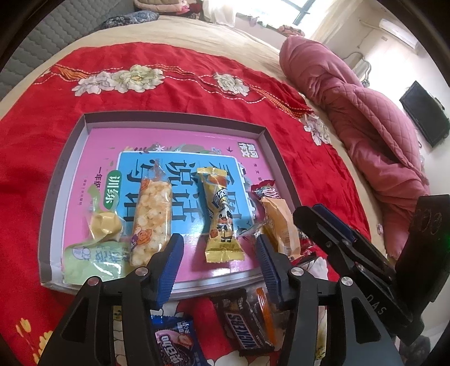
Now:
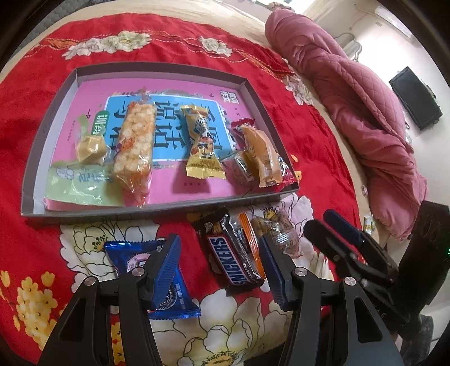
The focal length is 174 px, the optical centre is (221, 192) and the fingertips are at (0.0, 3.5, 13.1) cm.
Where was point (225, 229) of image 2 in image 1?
[242, 308]
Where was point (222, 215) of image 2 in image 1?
[240, 296]
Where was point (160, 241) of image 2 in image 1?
[180, 318]
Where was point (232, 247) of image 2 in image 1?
[248, 323]
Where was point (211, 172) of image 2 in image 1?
[230, 254]
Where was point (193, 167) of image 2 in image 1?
[212, 251]
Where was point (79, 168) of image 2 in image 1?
[95, 246]
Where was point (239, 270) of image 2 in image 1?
[252, 340]
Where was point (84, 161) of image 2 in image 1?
[99, 241]
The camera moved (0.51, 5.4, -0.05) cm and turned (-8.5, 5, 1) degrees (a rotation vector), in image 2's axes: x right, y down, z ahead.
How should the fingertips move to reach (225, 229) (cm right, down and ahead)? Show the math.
Match in image 1: (242, 308)
Lens distortion: too large to triangulate
Depth: about 15.3 cm
Right of the camera = (x - centre x) * depth / focal length = (225 - 221) * 15.3 / 174 = 0.4 cm
Down from the camera = (y - centre y) * depth / focal length = (229 - 192) * 15.3 / 174 = 3.3 cm
Offset = (right, down, depth) - fingertips = (0.4, 3.3, 15.3) - (0.0, 3.5, 13.1) = (0.4, -0.2, 2.2) cm
Would the fingertips close on that exact spot? no
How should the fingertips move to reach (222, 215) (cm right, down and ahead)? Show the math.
Match in image 1: (240, 296)
Lens distortion: too large to triangulate
Depth: about 15.8 cm
Right of the camera = (x - centre x) * depth / focal length = (222 - 221) * 15.8 / 174 = 0.1 cm
Down from the camera = (y - centre y) * depth / focal length = (215 - 192) * 15.8 / 174 = 2.1 cm
Offset = (right, down, depth) - fingertips = (0.1, 2.1, 15.8) - (0.0, 3.5, 13.1) = (0.1, -1.4, 2.7) cm
Would the fingertips close on that exact spot? no
